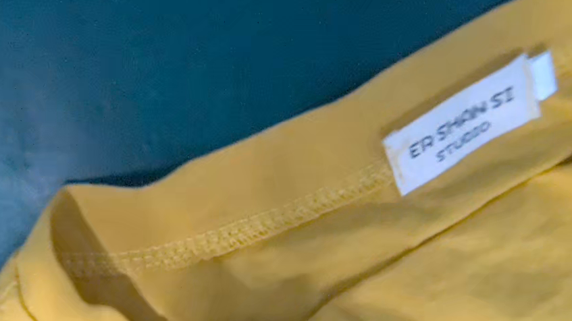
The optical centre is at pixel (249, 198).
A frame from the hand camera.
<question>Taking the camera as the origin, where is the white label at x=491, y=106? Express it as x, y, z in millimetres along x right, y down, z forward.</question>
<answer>(64, -26, 117)</answer>
